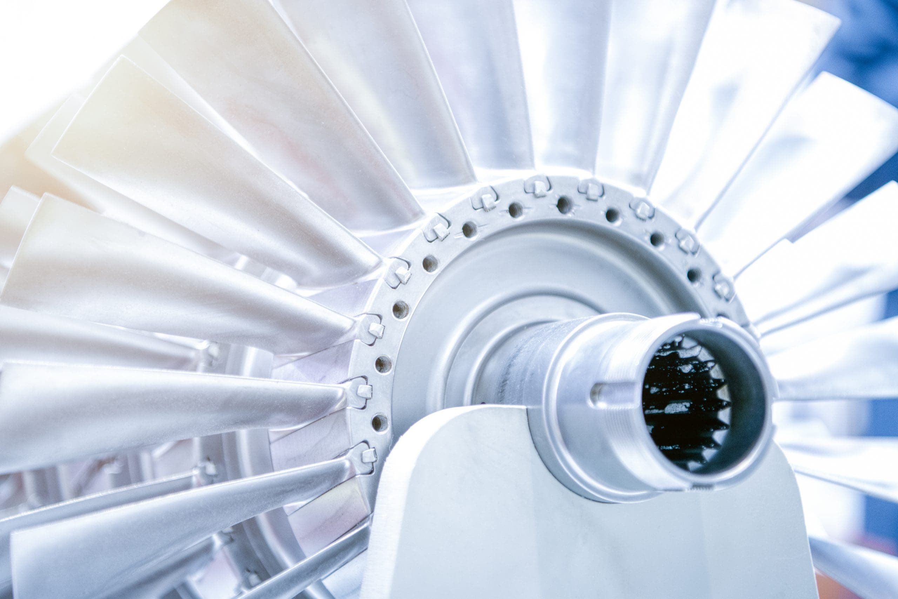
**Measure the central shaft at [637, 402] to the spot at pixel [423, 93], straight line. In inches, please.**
around 9.8 in

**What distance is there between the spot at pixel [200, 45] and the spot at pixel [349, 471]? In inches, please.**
around 9.6 in

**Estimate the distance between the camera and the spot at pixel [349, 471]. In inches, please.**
around 24.4 in

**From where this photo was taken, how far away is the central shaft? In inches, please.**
around 21.0 in

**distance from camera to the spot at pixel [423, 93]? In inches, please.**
around 26.8 in

